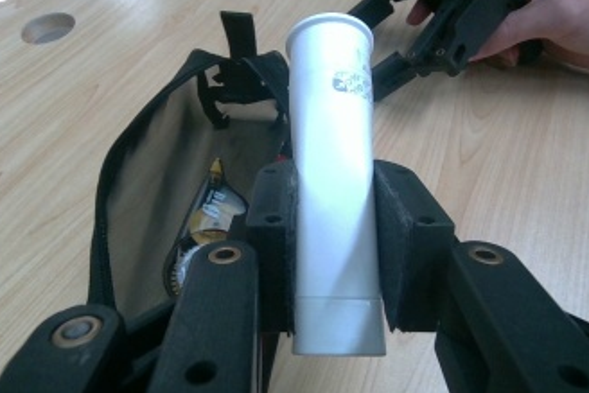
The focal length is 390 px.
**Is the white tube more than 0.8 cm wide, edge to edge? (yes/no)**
Yes.

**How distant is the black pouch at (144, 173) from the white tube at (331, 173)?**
13.3 cm.

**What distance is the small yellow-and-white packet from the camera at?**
23.0 cm.

